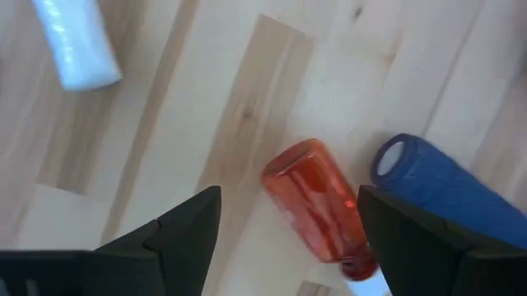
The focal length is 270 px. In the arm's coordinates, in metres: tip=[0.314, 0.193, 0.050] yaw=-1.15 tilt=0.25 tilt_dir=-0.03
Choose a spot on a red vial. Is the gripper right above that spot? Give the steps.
Red vial: at (316, 209)
Spot straight below the gripper: (274, 173)
Gap right in the picture ≈ 0.023 m
Gap up in the picture ≈ -0.020 m
Picture right, in the arm's axes = (cos(yaw), sin(yaw)) = (cos(-1.15), sin(-1.15)) = (0.408, -0.913)
Picture up, in the arm's axes = (-sin(yaw), cos(yaw)) = (0.913, 0.408)
Move = gap right · picture right + gap up · picture up = 0.023 · (0.408, -0.913) + (-0.020) · (0.913, 0.408) = (-0.009, -0.029) m
Target = tip + move = (0.314, 0.193) + (-0.009, -0.029) = (0.305, 0.164) m
Distance to move = √((-0.009)² + (-0.029)²) = 0.030 m
Lined up (within 0.02 m)? 0.030 ≥ 0.02, so no
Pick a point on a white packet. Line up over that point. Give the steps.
White packet: at (76, 45)
Spot straight below the gripper: (274, 173)
Gap right in the picture ≈ -0.097 m
Gap up in the picture ≈ 0.065 m
Picture right, in the arm's axes = (cos(yaw), sin(yaw)) = (cos(-1.15), sin(-1.15)) = (0.408, -0.913)
Picture up, in the arm's axes = (-sin(yaw), cos(yaw)) = (0.913, 0.408)
Move = gap right · picture right + gap up · picture up = -0.097 · (0.408, -0.913) + 0.065 · (0.913, 0.408) = (0.020, 0.115) m
Target = tip + move = (0.314, 0.193) + (0.020, 0.115) = (0.334, 0.308) m
Distance to move = √(0.020² + 0.115²) = 0.117 m
Lined up to begin with (within 0.02 m)? 0.117 ≥ 0.02, so no
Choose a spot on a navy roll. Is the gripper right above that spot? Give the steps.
Navy roll: at (441, 185)
Spot straight below the gripper: (274, 173)
Gap right in the picture ≈ 0.092 m
Gap up in the picture ≈ -0.007 m
Picture right, in the arm's axes = (cos(yaw), sin(yaw)) = (cos(-1.15), sin(-1.15)) = (0.408, -0.913)
Picture up, in the arm's axes = (-sin(yaw), cos(yaw)) = (0.913, 0.408)
Move = gap right · picture right + gap up · picture up = 0.092 · (0.408, -0.913) + (-0.007) · (0.913, 0.408) = (0.031, -0.087) m
Target = tip + move = (0.314, 0.193) + (0.031, -0.087) = (0.345, 0.106) m
Distance to move = √(0.031² + (-0.087)²) = 0.092 m
Lined up (within 0.02 m)? 0.092 ≥ 0.02, so no
